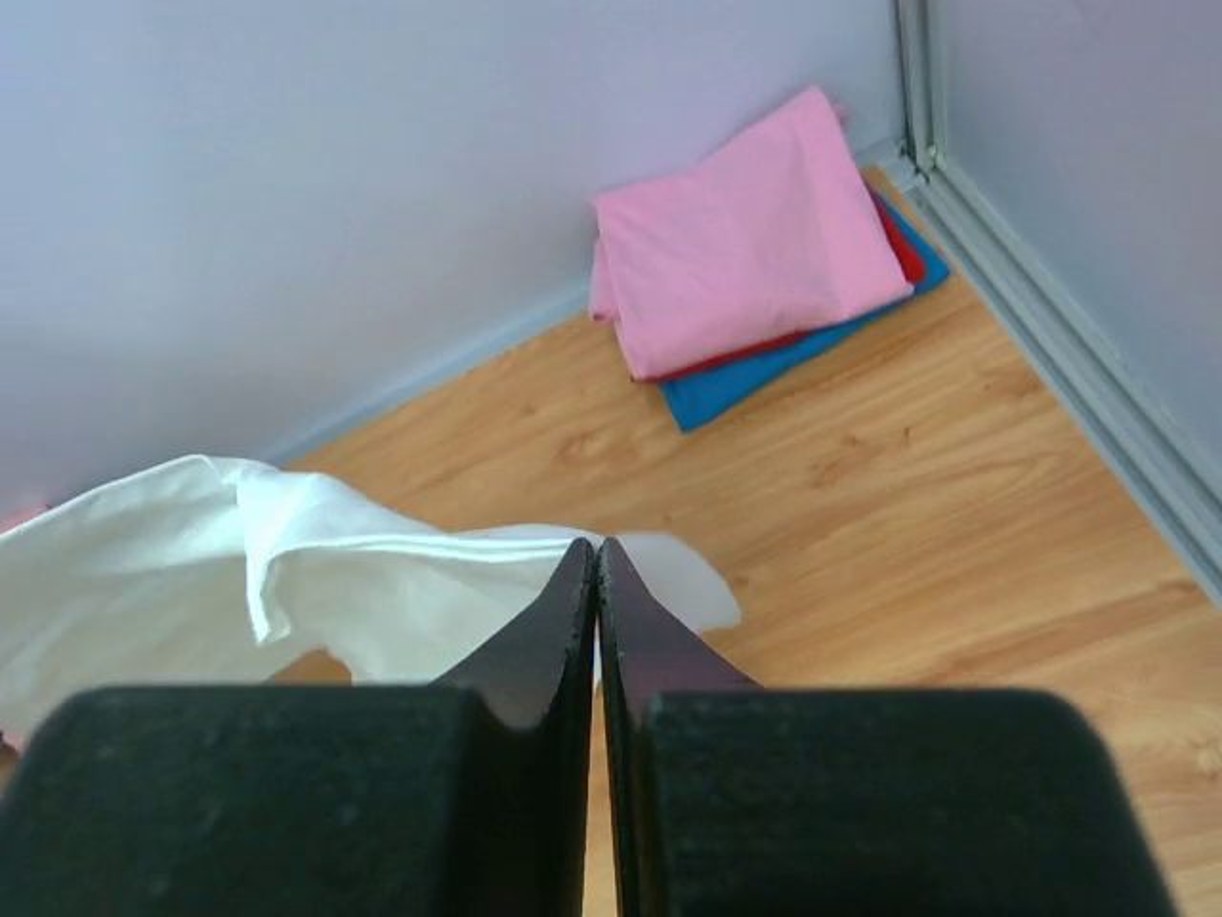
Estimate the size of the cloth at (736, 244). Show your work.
True size ≈ 24.4 cm
Endpoints: (590, 308), (865, 189)
Size in the image = √((865 - 590)² + (308 - 189)²) = 300 px
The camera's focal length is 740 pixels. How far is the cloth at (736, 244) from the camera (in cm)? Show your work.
Distance from the camera = focal length · true size / size in the image = 740 · 24.4 / 300 = 60.2 cm
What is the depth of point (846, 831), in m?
0.03
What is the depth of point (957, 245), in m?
0.65
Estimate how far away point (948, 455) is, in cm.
54.6
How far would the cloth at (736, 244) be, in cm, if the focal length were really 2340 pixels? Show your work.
Distance from the camera = focal length · true size / size in the image = 2340 · 24.4 / 300 = 190.3 cm
